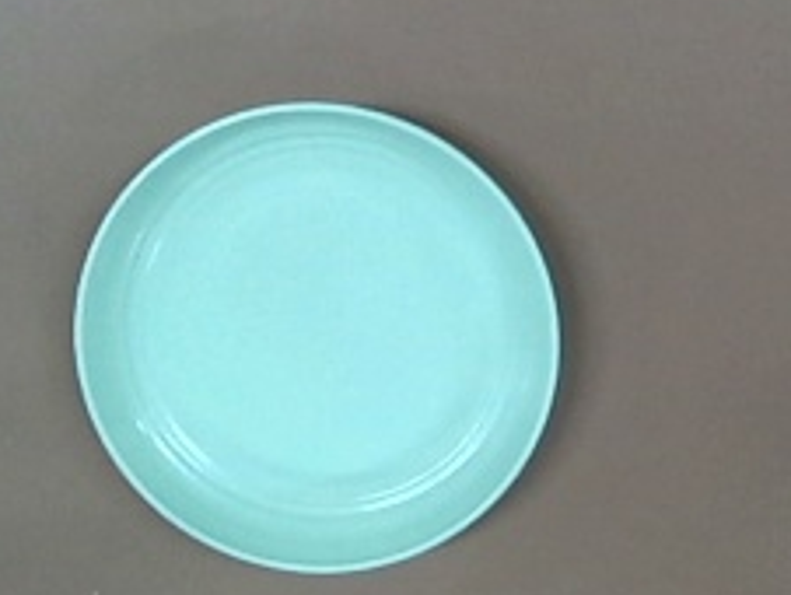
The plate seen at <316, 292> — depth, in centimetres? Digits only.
57.2
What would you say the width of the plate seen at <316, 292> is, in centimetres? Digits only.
20.0
